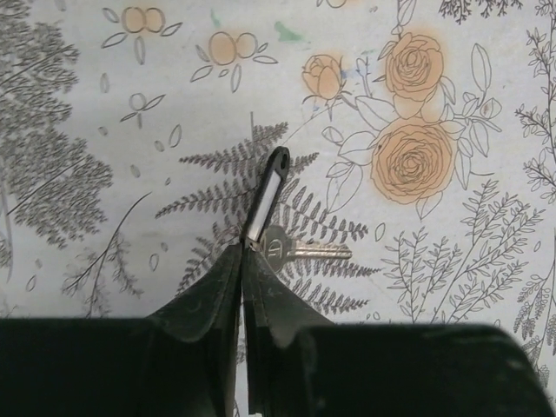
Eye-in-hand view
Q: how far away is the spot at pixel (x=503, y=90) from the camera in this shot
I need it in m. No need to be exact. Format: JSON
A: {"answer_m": 0.18}
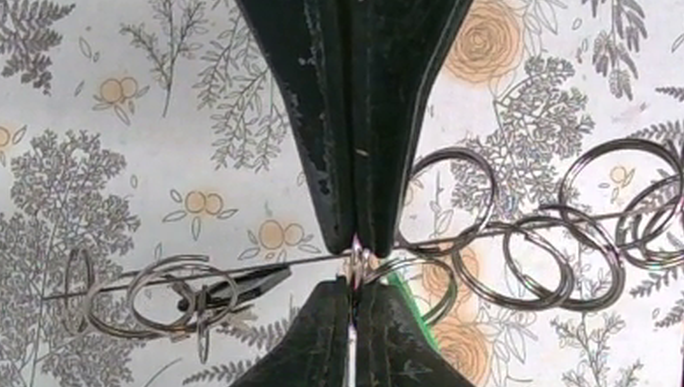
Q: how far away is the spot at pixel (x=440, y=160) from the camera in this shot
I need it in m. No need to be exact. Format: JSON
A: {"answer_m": 0.34}
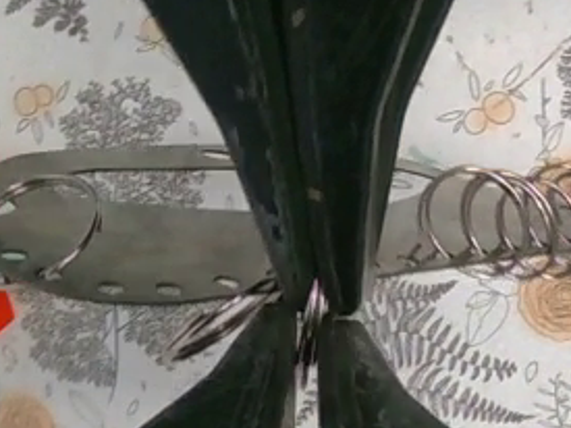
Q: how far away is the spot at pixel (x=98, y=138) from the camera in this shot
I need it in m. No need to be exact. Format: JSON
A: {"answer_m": 0.36}
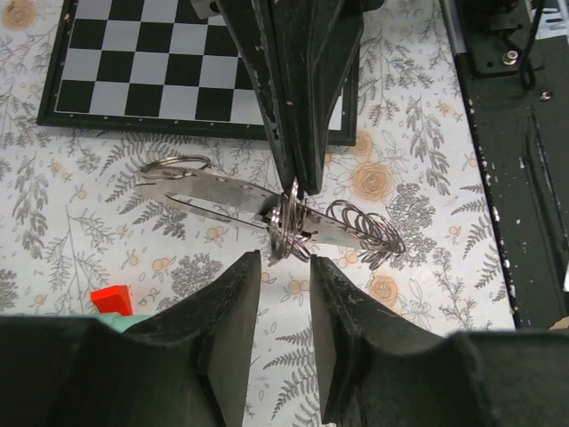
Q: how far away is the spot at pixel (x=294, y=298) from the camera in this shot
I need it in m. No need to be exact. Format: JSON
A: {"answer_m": 0.36}
